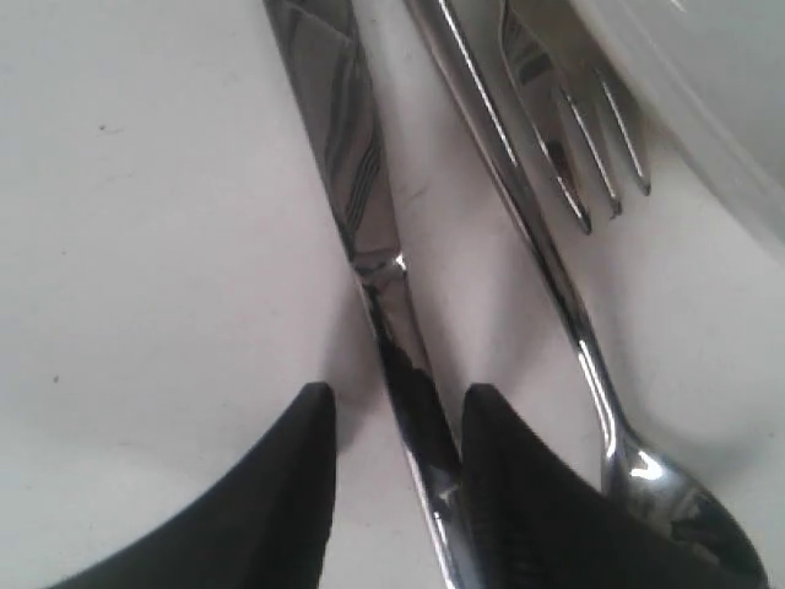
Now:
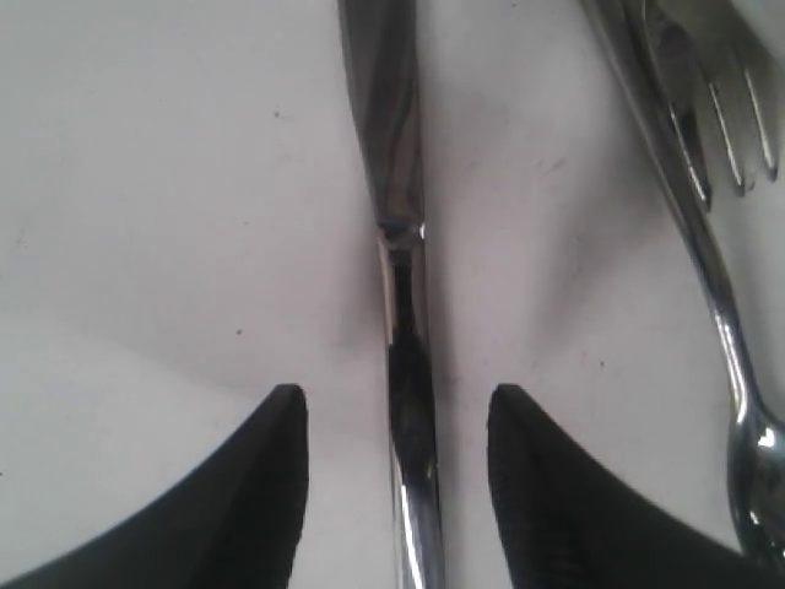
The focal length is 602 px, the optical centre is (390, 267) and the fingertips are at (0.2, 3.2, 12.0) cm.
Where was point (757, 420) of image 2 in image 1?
[626, 447]
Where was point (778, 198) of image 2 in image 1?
[650, 219]
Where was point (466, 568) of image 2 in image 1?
out of view
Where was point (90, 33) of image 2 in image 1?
out of view
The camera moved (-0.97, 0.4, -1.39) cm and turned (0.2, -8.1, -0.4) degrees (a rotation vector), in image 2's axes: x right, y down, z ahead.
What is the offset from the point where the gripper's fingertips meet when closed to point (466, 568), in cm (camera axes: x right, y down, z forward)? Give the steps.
In image 1: out of view, so can't triangulate
Depth by eye ≈ 13.8 cm
Right of the camera = (x - centre x) * depth / focal length = (466 - 390) * 13.8 / 602 = 1.7 cm
Down from the camera = (y - centre y) * depth / focal length = (568 - 267) * 13.8 / 602 = 6.9 cm
From the fingertips = (right, down, depth) - fingertips = (1.7, 6.9, 13.8) - (0.2, 3.2, 12.0) = (1.5, 3.7, 1.8) cm
Would closing now pinch that exact spot? no
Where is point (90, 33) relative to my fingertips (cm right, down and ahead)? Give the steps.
In image 1: out of view, so can't triangulate
Depth by eye ≈ 13.8 cm
Right of the camera = (x - centre x) * depth / focal length = (90 - 390) * 13.8 / 602 = -6.9 cm
Down from the camera = (y - centre y) * depth / focal length = (33 - 267) * 13.8 / 602 = -5.4 cm
From the fingertips = (right, down, depth) - fingertips = (-6.9, -5.4, 13.8) - (0.2, 3.2, 12.0) = (-7.1, -8.6, 1.8) cm
Would closing now pinch that exact spot? no
